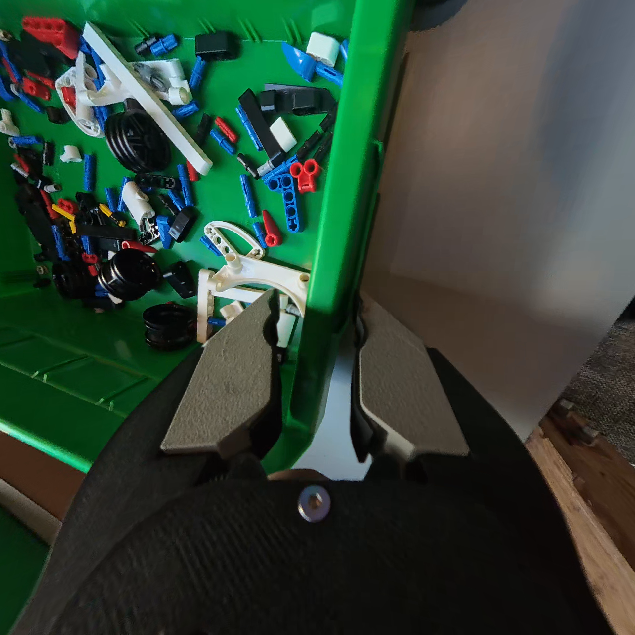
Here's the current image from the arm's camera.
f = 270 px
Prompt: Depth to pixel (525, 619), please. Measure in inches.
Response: It's 1.5 inches away.

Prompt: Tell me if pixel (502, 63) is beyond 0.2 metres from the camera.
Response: no

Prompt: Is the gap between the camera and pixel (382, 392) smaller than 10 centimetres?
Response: yes

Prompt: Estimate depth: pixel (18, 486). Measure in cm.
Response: About 19.7 centimetres from the camera.

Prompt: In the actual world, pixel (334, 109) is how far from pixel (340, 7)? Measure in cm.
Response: 3.4 centimetres or so.

